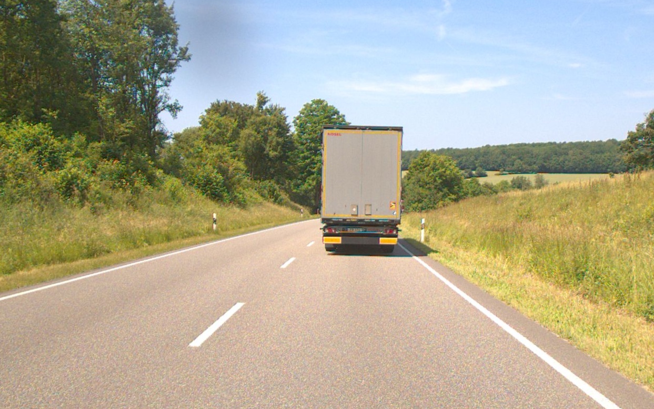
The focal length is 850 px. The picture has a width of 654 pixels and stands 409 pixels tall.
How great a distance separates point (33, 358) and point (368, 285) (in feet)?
30.1

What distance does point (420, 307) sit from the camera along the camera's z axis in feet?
42.8

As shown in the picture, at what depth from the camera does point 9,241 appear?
22631mm

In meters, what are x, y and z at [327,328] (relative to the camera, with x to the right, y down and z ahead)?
(0.00, 1.48, 10.72)

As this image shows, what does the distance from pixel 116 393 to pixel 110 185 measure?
1405 inches

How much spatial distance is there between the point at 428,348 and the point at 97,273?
10.9m

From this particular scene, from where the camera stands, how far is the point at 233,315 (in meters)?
11.9

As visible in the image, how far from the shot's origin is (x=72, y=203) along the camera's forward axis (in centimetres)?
3571

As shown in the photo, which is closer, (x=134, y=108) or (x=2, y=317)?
(x=2, y=317)

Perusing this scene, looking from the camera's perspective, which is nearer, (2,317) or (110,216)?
(2,317)

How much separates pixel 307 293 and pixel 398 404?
27.7 ft

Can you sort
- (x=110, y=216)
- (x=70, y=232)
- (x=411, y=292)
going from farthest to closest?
(x=110, y=216) > (x=70, y=232) > (x=411, y=292)

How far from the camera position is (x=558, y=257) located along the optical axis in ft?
58.5

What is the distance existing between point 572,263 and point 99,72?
54211mm

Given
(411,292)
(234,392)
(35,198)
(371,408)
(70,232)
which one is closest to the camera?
(371,408)

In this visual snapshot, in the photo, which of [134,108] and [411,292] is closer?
[411,292]

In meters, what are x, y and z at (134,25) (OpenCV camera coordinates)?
(-15.43, -13.75, 69.07)

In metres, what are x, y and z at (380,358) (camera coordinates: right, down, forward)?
(0.54, 1.48, 8.58)

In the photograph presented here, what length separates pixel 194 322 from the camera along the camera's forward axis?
1111 cm

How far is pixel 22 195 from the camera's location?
30.7 meters

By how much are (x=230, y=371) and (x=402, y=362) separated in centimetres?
171

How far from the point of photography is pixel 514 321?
11562 millimetres

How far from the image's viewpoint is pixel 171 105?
71.6 metres
